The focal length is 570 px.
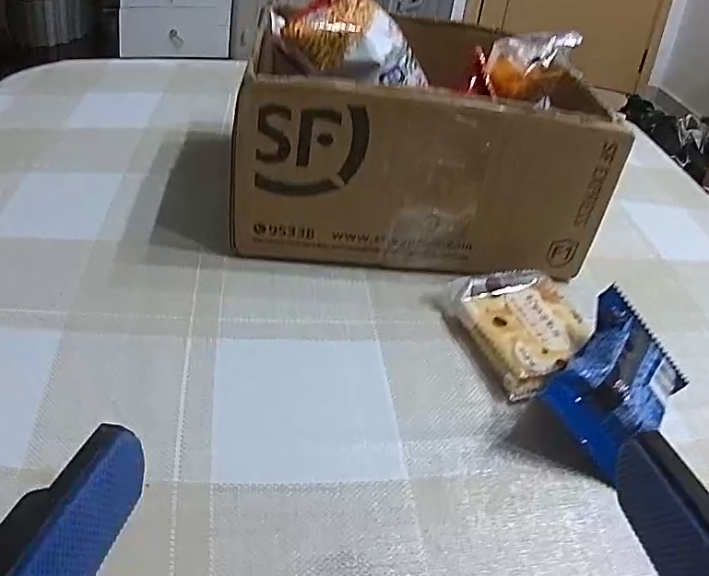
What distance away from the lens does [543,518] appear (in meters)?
0.25

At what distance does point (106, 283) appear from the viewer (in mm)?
339

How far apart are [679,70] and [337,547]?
2935 mm

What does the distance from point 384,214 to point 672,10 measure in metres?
2.79

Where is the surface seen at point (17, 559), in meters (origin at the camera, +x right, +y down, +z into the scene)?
(-0.053, 0.042, 0.069)

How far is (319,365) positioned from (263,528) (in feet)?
0.34

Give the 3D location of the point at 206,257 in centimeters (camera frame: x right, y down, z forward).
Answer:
(-9.9, -2.0, 37.2)

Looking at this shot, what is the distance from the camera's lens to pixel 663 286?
0.42 m

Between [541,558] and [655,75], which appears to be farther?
[655,75]

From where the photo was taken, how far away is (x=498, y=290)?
354 millimetres

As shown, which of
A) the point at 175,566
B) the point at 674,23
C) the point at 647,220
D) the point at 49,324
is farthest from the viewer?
the point at 674,23

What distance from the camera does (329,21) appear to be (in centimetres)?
31.5

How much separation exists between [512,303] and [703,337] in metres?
0.17

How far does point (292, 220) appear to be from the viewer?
14.16 inches

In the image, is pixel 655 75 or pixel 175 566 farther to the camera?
pixel 655 75

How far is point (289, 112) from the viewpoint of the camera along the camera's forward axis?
1.029ft

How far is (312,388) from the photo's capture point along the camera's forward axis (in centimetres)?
30.4

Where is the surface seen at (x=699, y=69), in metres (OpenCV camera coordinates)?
(1.636, -1.043, 2.210)

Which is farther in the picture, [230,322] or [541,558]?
[230,322]

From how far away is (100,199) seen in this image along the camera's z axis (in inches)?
16.13

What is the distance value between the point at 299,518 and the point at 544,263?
0.24 m

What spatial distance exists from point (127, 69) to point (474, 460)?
0.59 metres

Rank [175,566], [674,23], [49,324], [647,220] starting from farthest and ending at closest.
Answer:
[674,23], [647,220], [49,324], [175,566]
